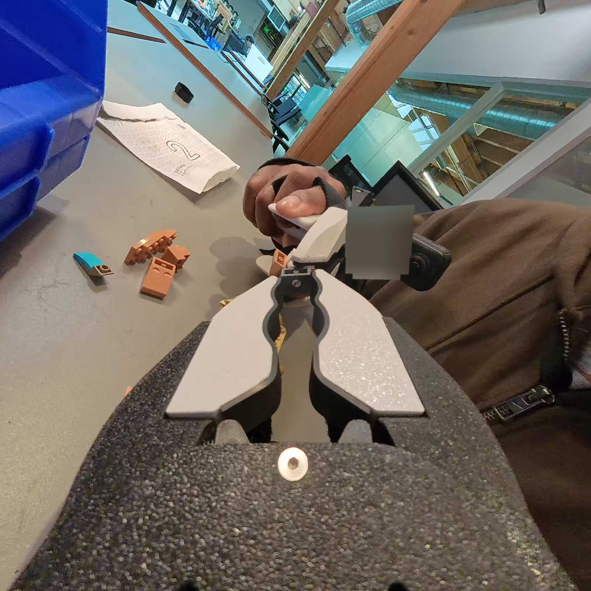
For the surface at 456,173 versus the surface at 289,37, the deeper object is the surface at 289,37.
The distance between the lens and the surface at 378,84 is 50.7 inches.
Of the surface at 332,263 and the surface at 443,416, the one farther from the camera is the surface at 332,263.
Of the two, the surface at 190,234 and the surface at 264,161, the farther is the surface at 264,161.
